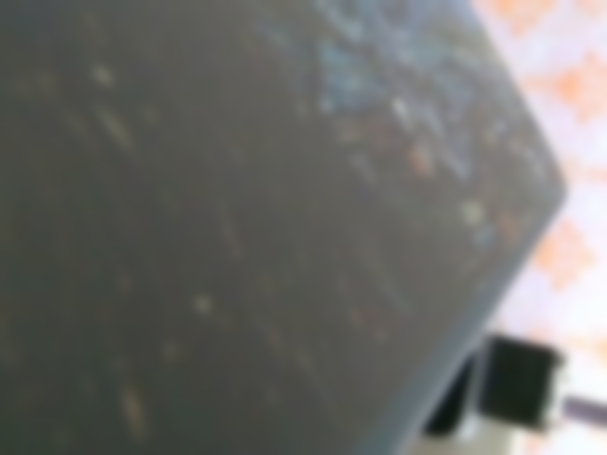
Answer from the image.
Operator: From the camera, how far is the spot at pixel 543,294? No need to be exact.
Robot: 674 mm
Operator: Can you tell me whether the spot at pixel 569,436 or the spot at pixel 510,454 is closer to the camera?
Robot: the spot at pixel 510,454
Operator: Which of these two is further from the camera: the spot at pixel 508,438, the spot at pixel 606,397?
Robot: the spot at pixel 606,397
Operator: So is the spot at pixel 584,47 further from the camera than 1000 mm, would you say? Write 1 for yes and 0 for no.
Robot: 0
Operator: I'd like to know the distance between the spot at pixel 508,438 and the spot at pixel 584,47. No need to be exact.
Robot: 532 mm
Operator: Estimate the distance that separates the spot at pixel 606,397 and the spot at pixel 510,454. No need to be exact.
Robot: 500 mm
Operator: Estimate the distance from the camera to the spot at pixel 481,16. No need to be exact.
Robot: 681 mm
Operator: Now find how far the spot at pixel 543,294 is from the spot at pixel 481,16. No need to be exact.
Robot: 247 mm
